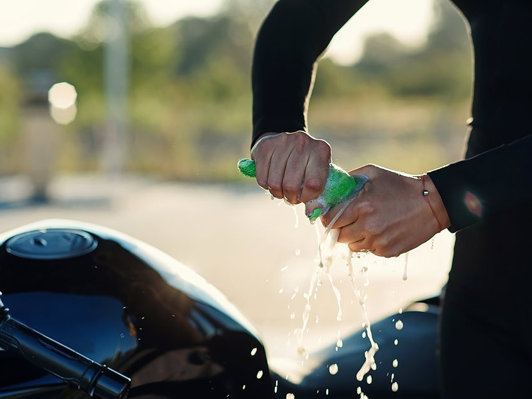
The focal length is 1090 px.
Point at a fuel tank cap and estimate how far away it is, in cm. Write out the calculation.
Location: (52, 244)
Endpoints: (6, 246), (97, 242)
Span in pixels = √((97 - 6)² + (246 - 242)²) = 91 px
True span ≈ 9.3 cm
Depth = focal length × true span / span in pixels = 1090 × 9.3 / 91 = 111.4 cm
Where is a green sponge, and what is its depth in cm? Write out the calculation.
Location: (331, 187)
Endpoints: (240, 170), (357, 192)
Span in pixels = √((357 - 240)² + (192 - 170)²) = 119 px
True span ≈ 10.9 cm
Depth = focal length × true span / span in pixels = 1090 × 10.9 / 119 = 99.8 cm
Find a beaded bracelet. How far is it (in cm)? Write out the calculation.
Location: (429, 202)
Endpoints: (421, 176), (440, 230)
Span in pixels = √((440 - 421)² + (230 - 176)²) = 57 px
True span ≈ 5.2 cm
Depth = focal length × true span / span in pixels = 1090 × 5.2 / 57 = 99.4 cm
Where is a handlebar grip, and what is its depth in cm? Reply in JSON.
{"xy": [62, 361], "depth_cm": 95.3}
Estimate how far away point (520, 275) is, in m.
1.239
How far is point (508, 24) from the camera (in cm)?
123.9
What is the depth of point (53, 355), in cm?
95.3
